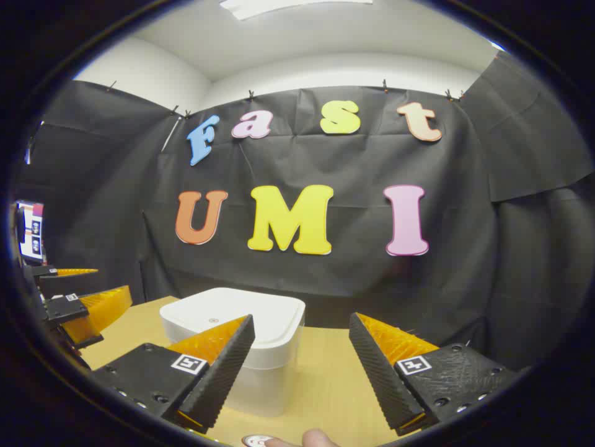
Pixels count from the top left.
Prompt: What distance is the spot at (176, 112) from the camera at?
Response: 1073 millimeters.

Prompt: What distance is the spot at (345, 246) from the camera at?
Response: 712 millimeters.

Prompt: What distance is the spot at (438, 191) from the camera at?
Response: 607 millimeters.

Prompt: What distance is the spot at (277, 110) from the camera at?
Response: 918 millimeters.

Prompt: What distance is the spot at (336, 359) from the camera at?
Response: 471 millimeters.

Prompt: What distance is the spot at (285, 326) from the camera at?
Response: 237 millimeters.

